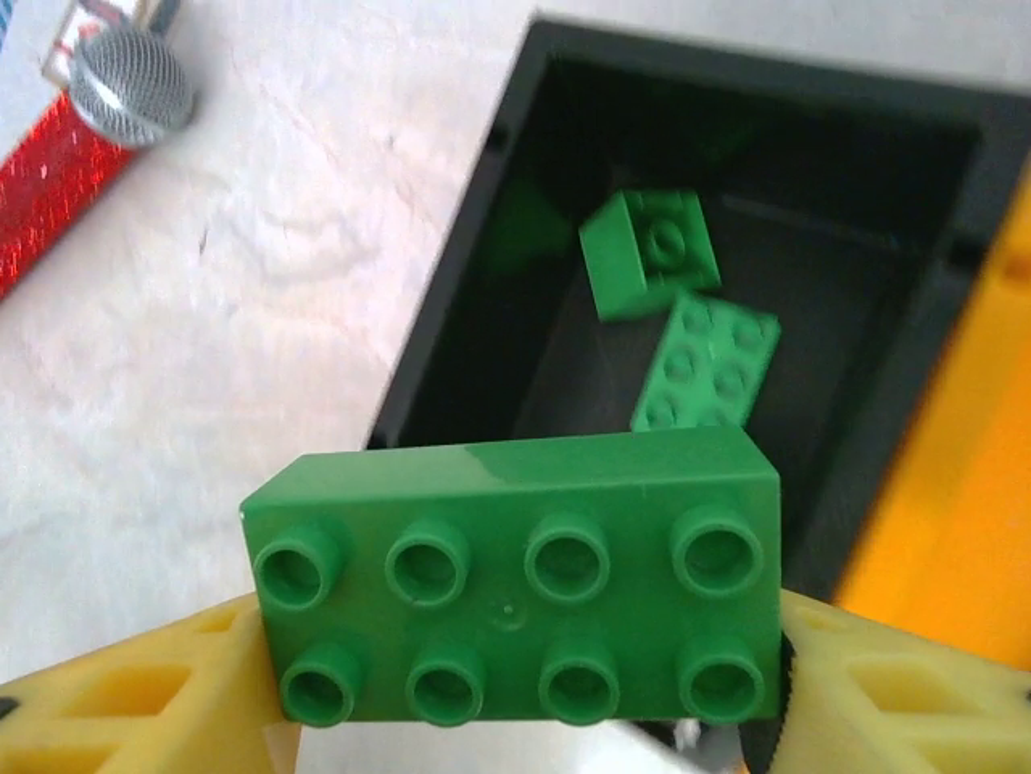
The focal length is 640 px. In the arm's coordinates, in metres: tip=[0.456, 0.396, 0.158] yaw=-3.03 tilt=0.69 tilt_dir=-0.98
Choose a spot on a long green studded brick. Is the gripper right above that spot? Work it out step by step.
Long green studded brick: at (513, 573)
Going straight down, the gripper lands at: (518, 628)
Error right in the picture ≈ 0.006 m
Error up in the picture ≈ 0.010 m
Picture right, in the arm's axes = (cos(yaw), sin(yaw)) = (cos(-3.03), sin(-3.03)) = (-0.994, -0.111)
Picture up, in the arm's axes = (-sin(yaw), cos(yaw)) = (0.111, -0.994)
Move = error right × picture right + error up × picture up = 0.006 × (-0.994, -0.111) + 0.010 × (0.111, -0.994) = (-0.005, -0.011) m
Target = tip + move = (0.456, 0.396) + (-0.005, -0.011) = (0.451, 0.385) m
Length of the move = √((-0.005)² + (-0.011)²) = 0.012 m
Lined up (within 0.02 m)? 0.012 < 0.02, so yes
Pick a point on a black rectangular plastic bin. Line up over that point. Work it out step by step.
Black rectangular plastic bin: at (459, 315)
Going straight down, the gripper lands at: (518, 628)
Error right in the picture ≈ -0.041 m
Error up in the picture ≈ 0.067 m
Picture right, in the arm's axes = (cos(yaw), sin(yaw)) = (cos(-3.03), sin(-3.03)) = (-0.994, -0.111)
Picture up, in the arm's axes = (-sin(yaw), cos(yaw)) = (0.111, -0.994)
Move = error right × picture right + error up × picture up = -0.041 × (-0.994, -0.111) + 0.067 × (0.111, -0.994) = (0.048, -0.062) m
Target = tip + move = (0.456, 0.396) + (0.048, -0.062) = (0.504, 0.334) m
Length of the move = √(0.048² + (-0.062)²) = 0.078 m
Already lined up (within 0.02 m)? 0.078 ≥ 0.02, so no
